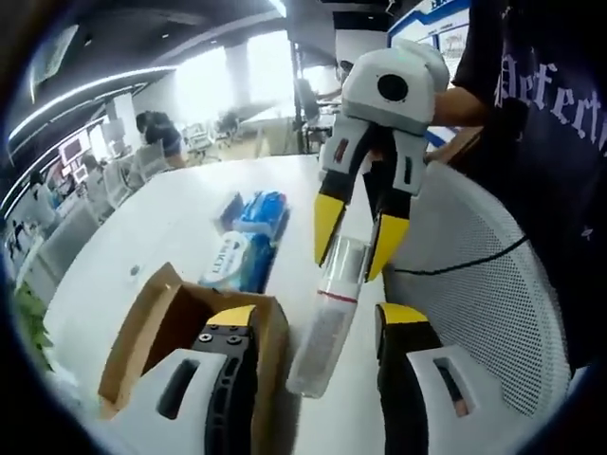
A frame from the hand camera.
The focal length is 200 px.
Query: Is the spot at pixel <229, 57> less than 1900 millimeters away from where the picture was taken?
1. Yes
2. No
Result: 2
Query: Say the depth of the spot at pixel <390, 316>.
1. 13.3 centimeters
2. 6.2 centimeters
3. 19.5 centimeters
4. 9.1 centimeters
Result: 4
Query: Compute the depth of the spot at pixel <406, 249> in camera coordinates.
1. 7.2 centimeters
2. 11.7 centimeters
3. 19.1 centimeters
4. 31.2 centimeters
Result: 4
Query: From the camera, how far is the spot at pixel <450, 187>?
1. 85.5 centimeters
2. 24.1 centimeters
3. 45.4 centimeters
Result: 2
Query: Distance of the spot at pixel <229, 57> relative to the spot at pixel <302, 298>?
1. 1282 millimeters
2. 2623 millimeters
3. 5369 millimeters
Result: 3
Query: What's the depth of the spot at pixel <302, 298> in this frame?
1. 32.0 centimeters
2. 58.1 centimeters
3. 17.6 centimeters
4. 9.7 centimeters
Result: 1
